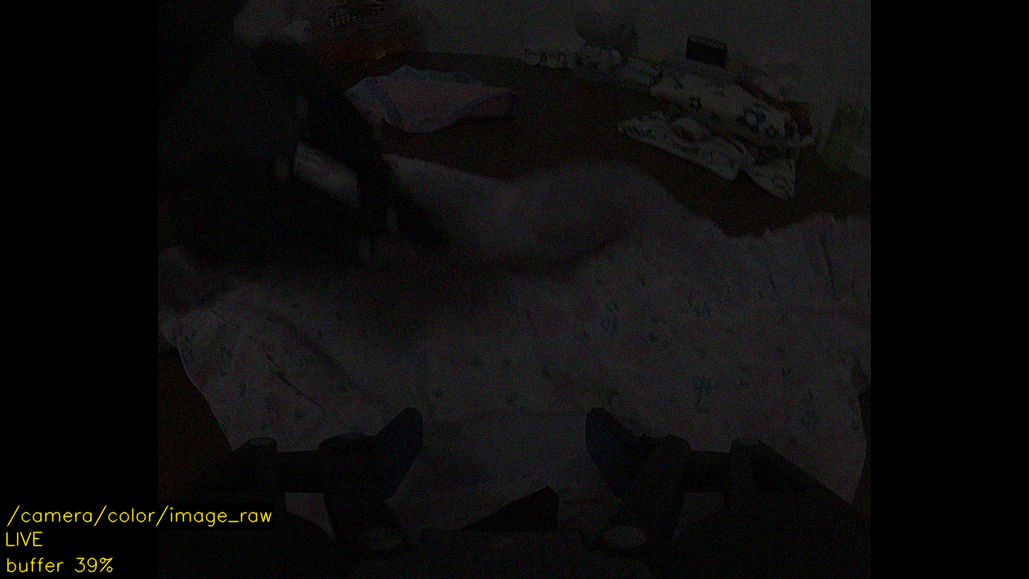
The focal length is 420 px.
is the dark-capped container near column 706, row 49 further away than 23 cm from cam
yes
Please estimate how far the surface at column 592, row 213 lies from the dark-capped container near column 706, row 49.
Roughly 40.4 cm in a straight line.
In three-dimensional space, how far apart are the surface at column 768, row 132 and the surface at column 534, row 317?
Straight line: 27.0 cm.
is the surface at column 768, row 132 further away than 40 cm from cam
no
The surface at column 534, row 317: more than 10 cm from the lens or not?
yes
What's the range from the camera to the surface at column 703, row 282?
The depth is 20.5 cm.
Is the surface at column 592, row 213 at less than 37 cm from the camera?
yes
